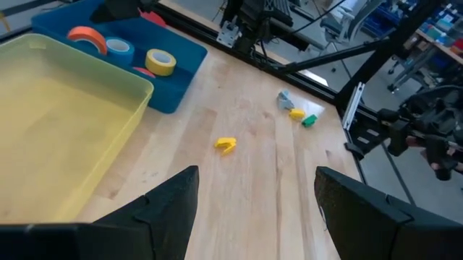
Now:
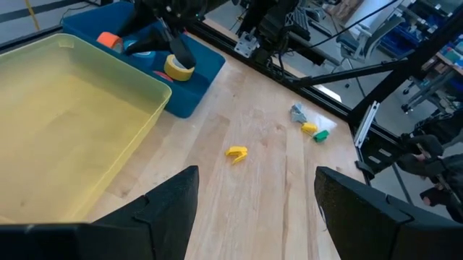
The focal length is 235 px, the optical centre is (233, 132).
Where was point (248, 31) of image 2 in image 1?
[230, 20]
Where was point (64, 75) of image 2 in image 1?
[38, 78]
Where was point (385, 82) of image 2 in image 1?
[368, 62]
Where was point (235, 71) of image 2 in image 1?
[219, 62]
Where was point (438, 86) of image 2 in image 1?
[421, 64]
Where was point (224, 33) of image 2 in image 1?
[206, 24]
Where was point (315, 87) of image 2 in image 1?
[300, 72]
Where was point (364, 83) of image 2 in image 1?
[350, 65]
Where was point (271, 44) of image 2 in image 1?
[252, 31]
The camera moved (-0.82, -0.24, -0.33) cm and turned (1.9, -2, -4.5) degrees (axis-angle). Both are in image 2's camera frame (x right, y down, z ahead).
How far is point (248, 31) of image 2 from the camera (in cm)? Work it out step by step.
Same point in image 1: (230, 20)
Lens distortion: small
Corrected for the turn = (230, 20) rotated by (-1.9, 2, 4.5) degrees = (247, 30)
Parallax in x = 247 - 248 = -1 px, too small to triangulate
Estimated depth ~ 83.5 cm
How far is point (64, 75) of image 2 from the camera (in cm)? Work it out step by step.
Same point in image 1: (38, 78)
Lens distortion: small
Corrected for the turn = (38, 78) rotated by (-1.9, 2, 4.5) degrees = (57, 73)
Parallax in x = 57 - 64 = -7 px, too small to triangulate
Estimated depth ~ 37.3 cm
